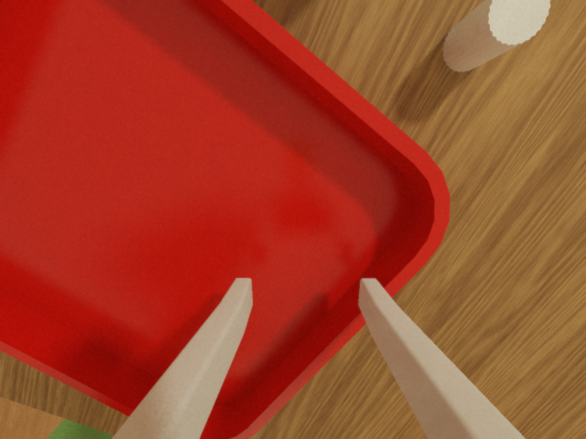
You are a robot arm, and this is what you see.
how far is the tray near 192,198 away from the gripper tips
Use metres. roughly 0.092m
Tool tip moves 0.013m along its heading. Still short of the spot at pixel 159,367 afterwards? yep
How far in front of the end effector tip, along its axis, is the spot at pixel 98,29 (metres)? roughly 0.030m
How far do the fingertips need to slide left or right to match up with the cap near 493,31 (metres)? 0.077m right
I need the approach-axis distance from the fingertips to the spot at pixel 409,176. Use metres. roughly 0.021m
